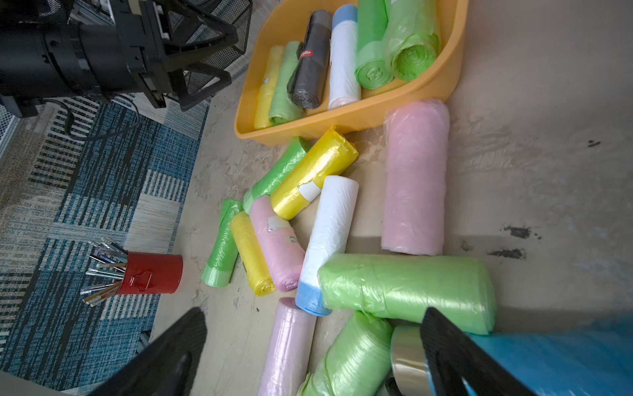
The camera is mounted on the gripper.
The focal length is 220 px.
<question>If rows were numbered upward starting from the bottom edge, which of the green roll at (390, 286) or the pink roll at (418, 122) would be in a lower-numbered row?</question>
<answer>the green roll</answer>
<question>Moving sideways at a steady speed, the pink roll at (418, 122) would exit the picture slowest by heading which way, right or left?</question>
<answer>left</answer>
